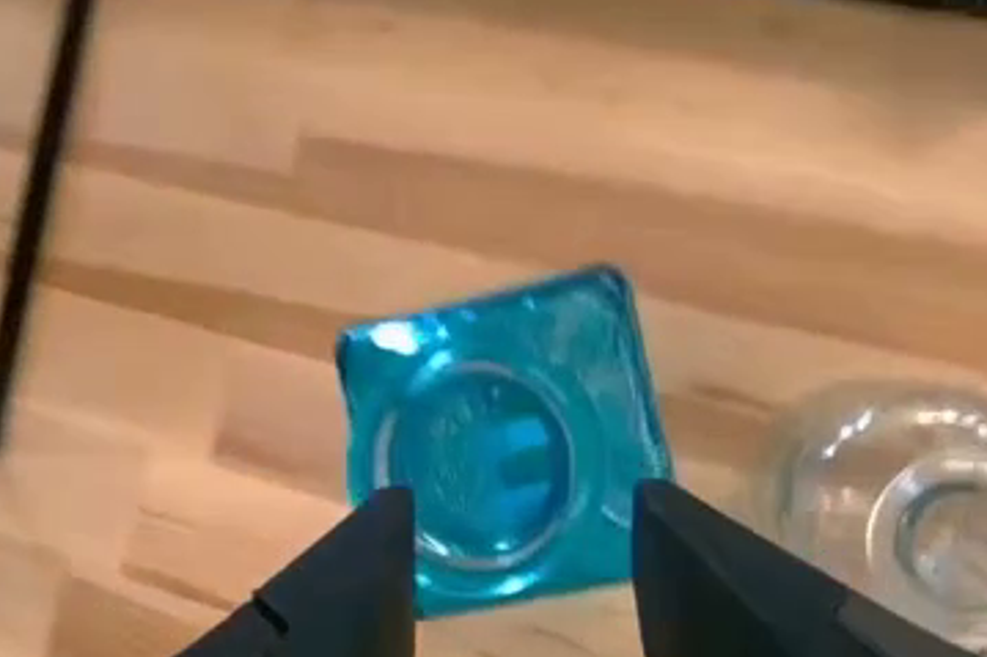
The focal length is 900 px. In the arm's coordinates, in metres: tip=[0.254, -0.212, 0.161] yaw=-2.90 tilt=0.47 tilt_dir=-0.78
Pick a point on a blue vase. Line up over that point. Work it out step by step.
Blue vase: pixel (498, 394)
Where the gripper would land: (578, 481)
Offset right in the image ≈ -0.016 m
Offset up in the image ≈ 0.016 m
Image right, in the arm's axes = (cos(yaw), sin(yaw)) = (cos(-2.90), sin(-2.90)) = (-0.971, -0.239)
Image up, in the arm's axes = (-sin(yaw), cos(yaw)) = (0.239, -0.971)
Move = offset right × image right + offset up × image up = -0.016 × (-0.971, -0.239) + 0.016 × (0.239, -0.971) = (0.019, -0.012) m
Goal = tip + move = (0.254, -0.212) + (0.019, -0.012) = (0.273, -0.224) m
Length of the move = √(0.019² + (-0.012)²) = 0.022 m
Lined up before moving (within 0.02 m)? 0.022 ≥ 0.02, so no
